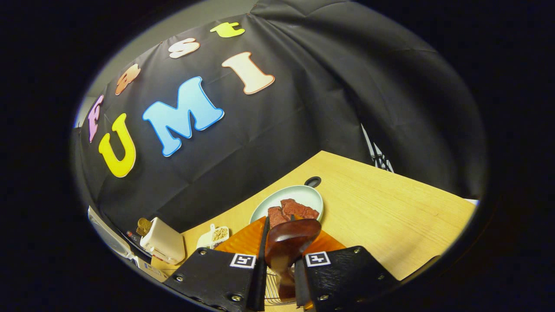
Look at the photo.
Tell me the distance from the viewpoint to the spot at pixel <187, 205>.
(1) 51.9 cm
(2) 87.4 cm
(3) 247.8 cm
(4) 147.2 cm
1

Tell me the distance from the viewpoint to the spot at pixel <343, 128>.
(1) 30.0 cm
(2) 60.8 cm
2

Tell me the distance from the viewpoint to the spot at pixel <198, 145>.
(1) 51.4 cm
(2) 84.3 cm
1

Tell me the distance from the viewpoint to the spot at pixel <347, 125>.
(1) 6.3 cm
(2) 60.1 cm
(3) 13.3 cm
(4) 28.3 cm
2

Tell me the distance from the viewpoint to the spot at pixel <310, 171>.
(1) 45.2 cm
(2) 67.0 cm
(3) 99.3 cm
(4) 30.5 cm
1

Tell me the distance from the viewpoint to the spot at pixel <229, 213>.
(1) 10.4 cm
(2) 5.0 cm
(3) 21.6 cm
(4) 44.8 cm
4

